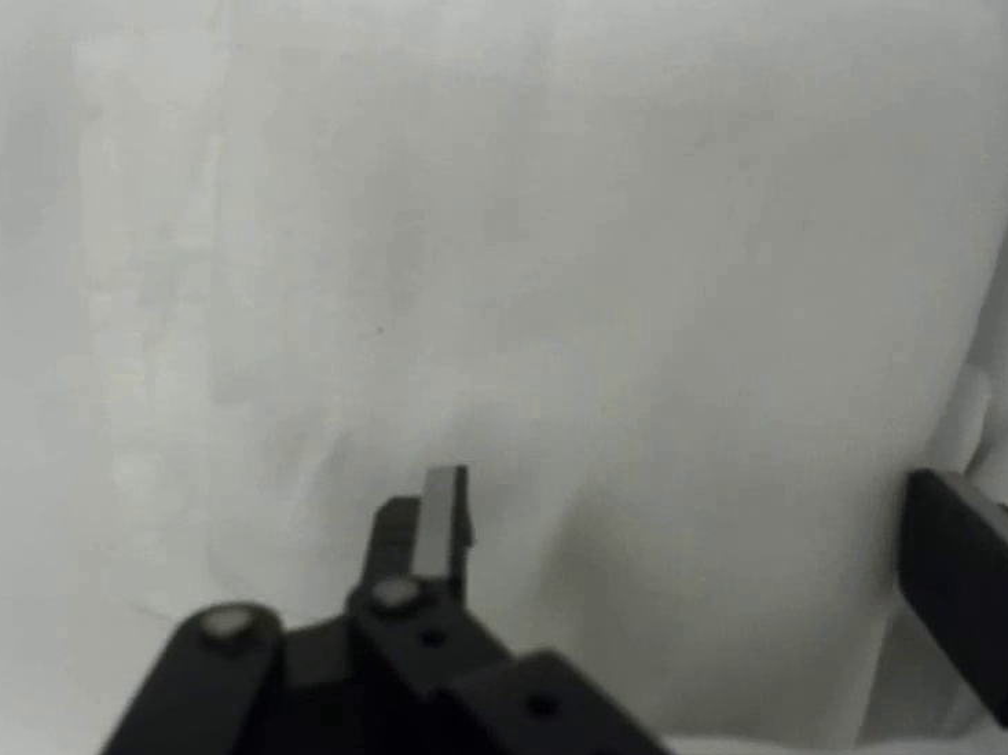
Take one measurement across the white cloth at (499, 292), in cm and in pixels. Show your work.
Physical size ≈ 14.0 cm
Opposite edges: (221, 228), (948, 395)
Apparent size = sqrt((948 - 221)^2 + (395 - 228)^2) = 746 px
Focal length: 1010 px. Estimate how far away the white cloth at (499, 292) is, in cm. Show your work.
Depth = focal length * physical size / apparent size = 1010 * 14.0 / 746 = 19.0 cm
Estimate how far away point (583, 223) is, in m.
0.177
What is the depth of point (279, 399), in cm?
21.1
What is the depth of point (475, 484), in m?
0.193
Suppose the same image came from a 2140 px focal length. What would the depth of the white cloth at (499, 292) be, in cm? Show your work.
Depth = focal length * physical size / apparent size = 2140 * 14.0 / 746 = 40.2 cm
